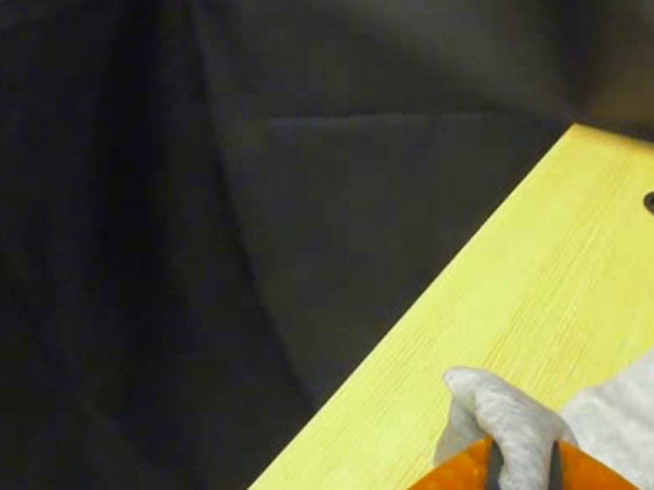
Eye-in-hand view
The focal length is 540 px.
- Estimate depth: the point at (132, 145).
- 52.8 cm
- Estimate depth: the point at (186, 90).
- 57.2 cm
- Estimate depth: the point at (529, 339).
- 31.1 cm
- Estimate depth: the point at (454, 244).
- 65.7 cm
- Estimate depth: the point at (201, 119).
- 60.5 cm
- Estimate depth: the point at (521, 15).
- 45.6 cm
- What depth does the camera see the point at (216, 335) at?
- 73.9 cm
